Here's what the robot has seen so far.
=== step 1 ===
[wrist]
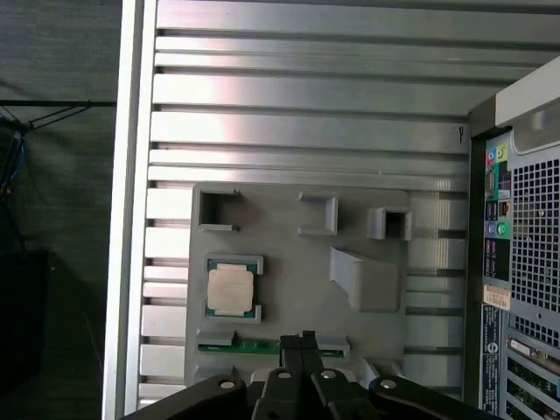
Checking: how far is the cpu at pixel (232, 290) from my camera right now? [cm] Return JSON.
{"value_cm": 33.1}
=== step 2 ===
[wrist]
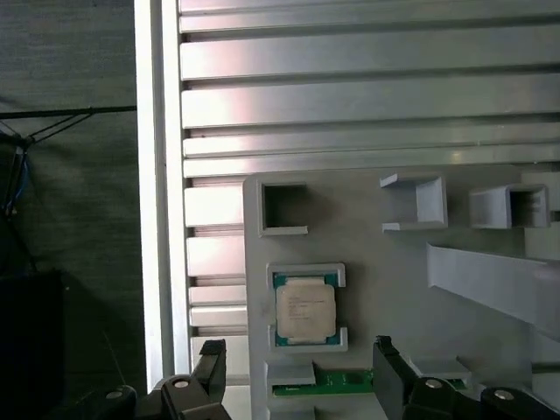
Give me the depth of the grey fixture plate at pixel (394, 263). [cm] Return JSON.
{"value_cm": 26.8}
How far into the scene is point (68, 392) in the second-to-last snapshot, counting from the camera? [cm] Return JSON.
{"value_cm": 117.8}
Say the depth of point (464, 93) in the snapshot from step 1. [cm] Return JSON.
{"value_cm": 35.8}
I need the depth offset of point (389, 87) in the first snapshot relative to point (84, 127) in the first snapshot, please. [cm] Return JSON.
{"value_cm": -86.6}
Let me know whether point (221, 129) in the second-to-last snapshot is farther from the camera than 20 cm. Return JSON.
{"value": true}
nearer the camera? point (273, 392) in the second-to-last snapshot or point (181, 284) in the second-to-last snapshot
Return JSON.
{"value": "point (273, 392) in the second-to-last snapshot"}
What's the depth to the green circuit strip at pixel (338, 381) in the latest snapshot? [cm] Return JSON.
{"value_cm": 25.0}
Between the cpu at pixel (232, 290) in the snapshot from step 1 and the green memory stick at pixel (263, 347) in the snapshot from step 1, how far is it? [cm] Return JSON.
{"value_cm": 6.2}
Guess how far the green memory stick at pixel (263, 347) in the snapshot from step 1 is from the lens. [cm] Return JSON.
{"value_cm": 32.7}
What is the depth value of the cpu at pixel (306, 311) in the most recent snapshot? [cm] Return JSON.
{"value_cm": 25.3}
